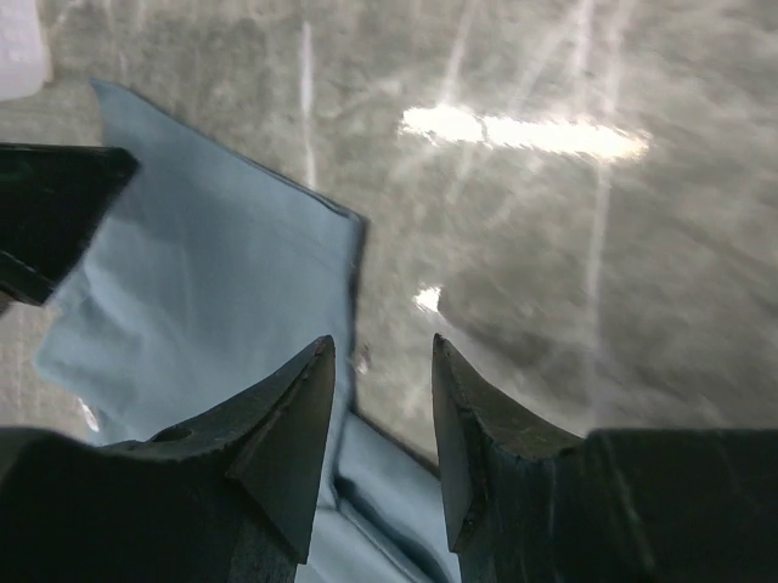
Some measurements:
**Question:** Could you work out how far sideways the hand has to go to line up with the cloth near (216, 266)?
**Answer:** left: 8.4cm

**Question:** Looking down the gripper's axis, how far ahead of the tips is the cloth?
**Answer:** roughly 7.5cm

